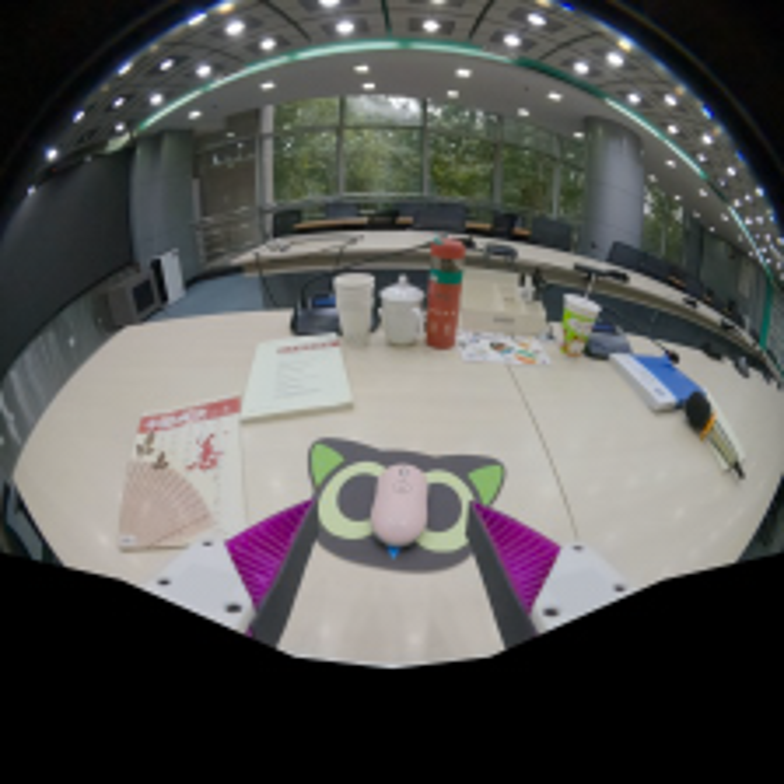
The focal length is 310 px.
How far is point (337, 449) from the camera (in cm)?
39.9
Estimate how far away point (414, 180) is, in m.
4.083
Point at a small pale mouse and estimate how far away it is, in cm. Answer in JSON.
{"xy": [397, 516], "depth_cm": 28.3}
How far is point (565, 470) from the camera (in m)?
0.365
